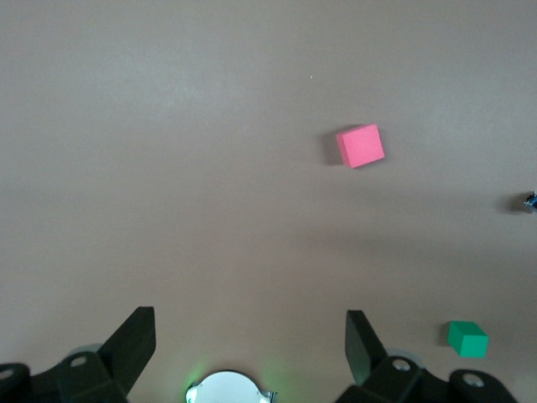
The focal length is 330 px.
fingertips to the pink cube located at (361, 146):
45.0 centimetres
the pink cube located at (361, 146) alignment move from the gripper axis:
right by 16.2 centimetres; up by 12.7 centimetres
